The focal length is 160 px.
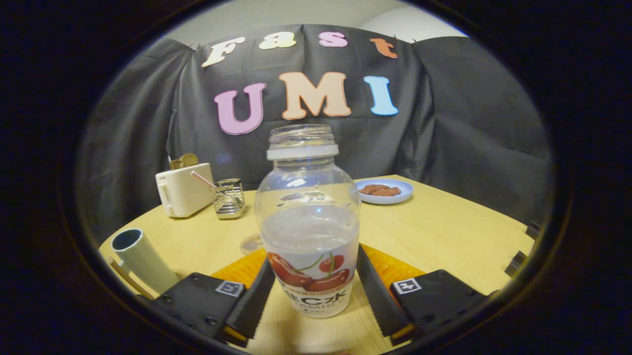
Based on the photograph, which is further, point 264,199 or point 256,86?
point 256,86

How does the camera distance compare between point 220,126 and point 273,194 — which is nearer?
point 273,194

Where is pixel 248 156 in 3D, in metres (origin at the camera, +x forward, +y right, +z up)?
(0.767, -0.372, 0.164)

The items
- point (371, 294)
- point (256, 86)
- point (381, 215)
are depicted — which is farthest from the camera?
point (256, 86)

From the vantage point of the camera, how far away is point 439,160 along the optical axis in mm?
797

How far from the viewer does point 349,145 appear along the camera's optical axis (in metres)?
0.787

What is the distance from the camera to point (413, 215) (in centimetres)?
33.5

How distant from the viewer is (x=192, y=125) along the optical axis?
0.698 meters

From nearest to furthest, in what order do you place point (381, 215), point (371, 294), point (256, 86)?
point (371, 294) → point (381, 215) → point (256, 86)

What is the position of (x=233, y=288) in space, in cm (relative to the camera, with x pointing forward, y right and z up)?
(6.3, -4.9, -6.8)

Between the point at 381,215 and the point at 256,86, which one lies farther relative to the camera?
the point at 256,86

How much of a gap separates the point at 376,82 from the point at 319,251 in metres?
0.987

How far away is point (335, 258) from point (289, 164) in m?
0.069

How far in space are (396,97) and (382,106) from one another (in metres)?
0.133

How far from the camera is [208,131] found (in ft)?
2.355

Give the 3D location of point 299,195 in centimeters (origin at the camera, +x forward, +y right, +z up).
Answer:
(8.7, -1.1, -0.7)

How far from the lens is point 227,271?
0.284 ft

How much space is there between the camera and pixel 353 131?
0.770 metres

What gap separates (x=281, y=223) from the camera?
0.279 ft

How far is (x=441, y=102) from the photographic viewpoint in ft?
2.229

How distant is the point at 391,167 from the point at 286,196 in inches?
32.54

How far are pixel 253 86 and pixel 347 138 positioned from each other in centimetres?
61.1

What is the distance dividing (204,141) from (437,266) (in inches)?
43.45
